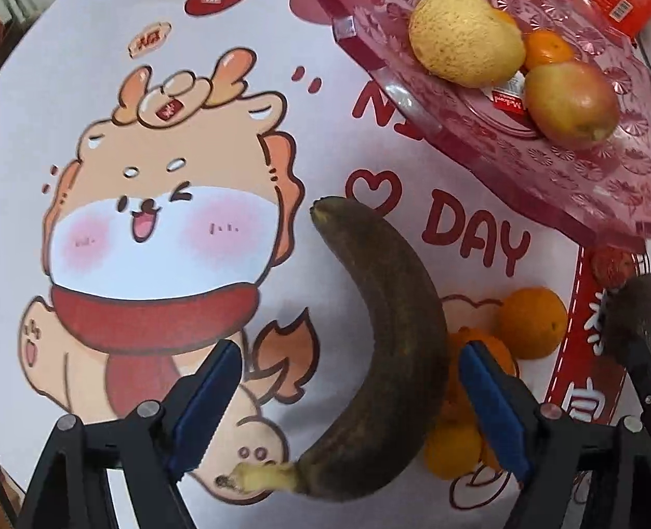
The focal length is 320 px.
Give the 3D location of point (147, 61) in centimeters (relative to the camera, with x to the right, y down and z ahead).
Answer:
(-13.4, -14.8, 17.4)

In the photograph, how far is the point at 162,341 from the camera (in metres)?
0.15

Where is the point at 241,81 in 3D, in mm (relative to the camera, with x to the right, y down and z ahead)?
(-55, -114, 173)

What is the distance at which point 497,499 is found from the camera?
14.8 centimetres

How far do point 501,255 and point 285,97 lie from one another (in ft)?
0.52

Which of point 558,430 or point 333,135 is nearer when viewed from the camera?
point 558,430

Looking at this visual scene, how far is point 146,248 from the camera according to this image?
0.16 metres

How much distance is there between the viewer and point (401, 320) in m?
0.12

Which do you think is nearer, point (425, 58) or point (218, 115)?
point (425, 58)

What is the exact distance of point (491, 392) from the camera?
82 mm

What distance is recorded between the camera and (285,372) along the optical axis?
155 mm

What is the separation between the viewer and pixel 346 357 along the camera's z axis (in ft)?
0.52

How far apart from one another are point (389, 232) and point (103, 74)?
0.25 meters

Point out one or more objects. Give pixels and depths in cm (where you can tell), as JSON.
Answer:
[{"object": "pink glass fruit bowl", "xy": [625, 198]}, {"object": "orange", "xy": [548, 50], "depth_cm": 14.9}, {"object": "dark overripe banana", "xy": [390, 348], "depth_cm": 11.6}, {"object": "red apple", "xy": [570, 102], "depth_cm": 12.6}, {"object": "yellow pear", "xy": [463, 42], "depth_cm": 12.4}]

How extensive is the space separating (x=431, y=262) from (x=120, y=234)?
0.18m

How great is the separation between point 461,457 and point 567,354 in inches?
4.15

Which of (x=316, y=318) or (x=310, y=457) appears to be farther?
(x=316, y=318)

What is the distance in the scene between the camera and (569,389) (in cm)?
15.8
